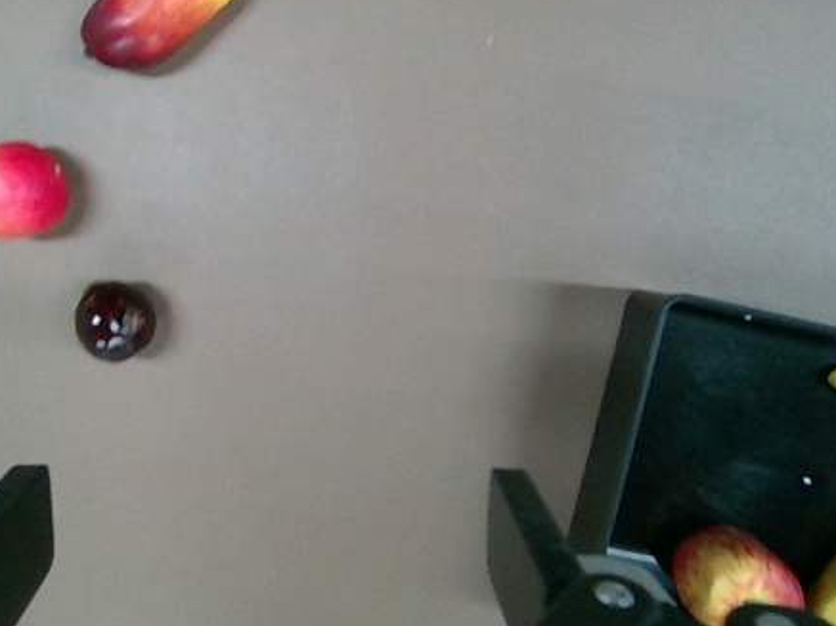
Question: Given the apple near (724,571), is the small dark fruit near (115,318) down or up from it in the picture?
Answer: Up.

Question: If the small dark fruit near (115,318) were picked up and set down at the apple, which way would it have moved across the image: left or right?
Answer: Right.

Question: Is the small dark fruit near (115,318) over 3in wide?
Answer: No.

